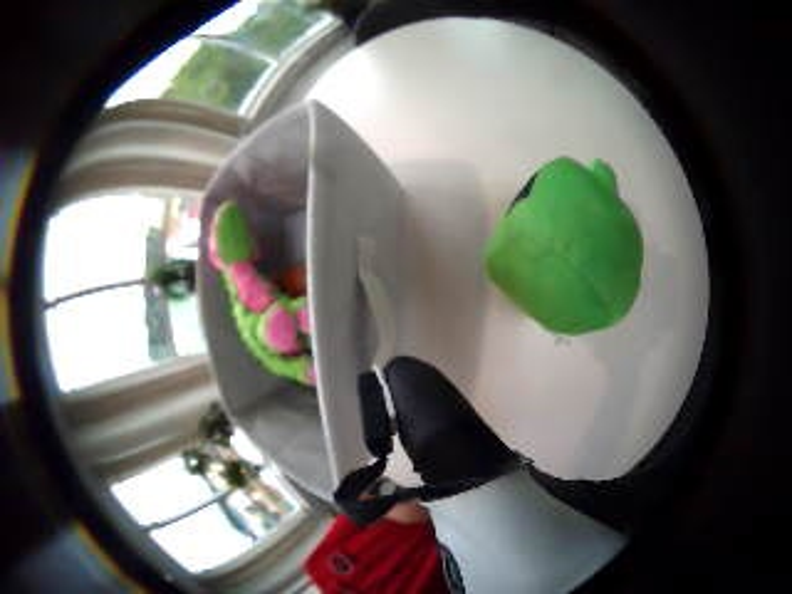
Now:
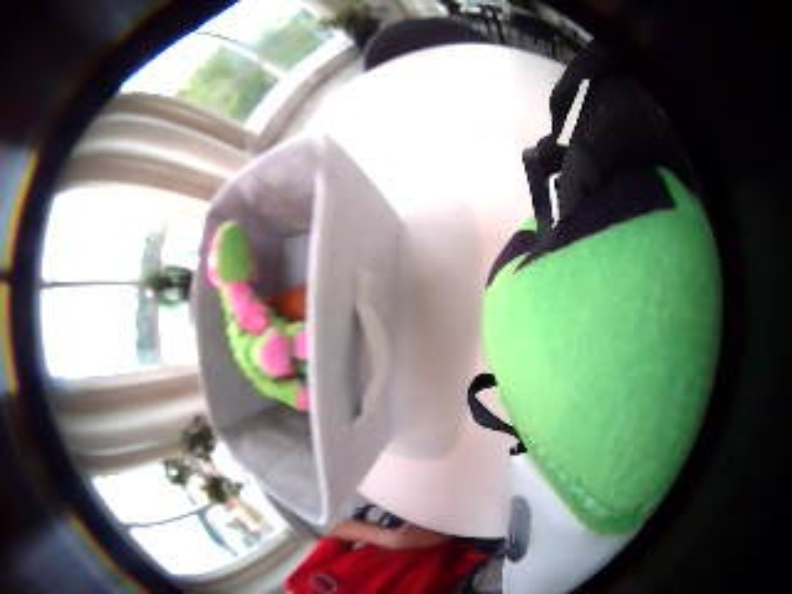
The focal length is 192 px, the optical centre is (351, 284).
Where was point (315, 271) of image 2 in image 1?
[313, 233]
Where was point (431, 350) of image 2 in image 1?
[438, 316]
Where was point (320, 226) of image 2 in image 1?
[316, 188]
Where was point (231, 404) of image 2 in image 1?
[242, 386]
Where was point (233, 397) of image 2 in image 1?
[245, 376]
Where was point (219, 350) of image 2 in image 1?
[225, 332]
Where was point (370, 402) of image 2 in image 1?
[377, 369]
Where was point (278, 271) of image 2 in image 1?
[280, 248]
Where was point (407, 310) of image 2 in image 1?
[411, 277]
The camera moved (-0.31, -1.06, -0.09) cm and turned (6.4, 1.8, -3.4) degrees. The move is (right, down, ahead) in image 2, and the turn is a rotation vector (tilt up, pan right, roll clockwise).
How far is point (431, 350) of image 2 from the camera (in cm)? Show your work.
Same point in image 1: (438, 316)
Lens distortion: small
With the camera's turn undone = (438, 316) rotated by (-6.4, -1.8, 3.4) degrees = (430, 343)
Disparity in y = 343 - 350 = -7 px, too small to triangulate
Depth by eye ≈ 21.3 cm
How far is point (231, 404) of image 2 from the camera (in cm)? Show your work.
Same point in image 1: (242, 386)
Lens distortion: too large to triangulate
Depth by eye ≈ 23.3 cm
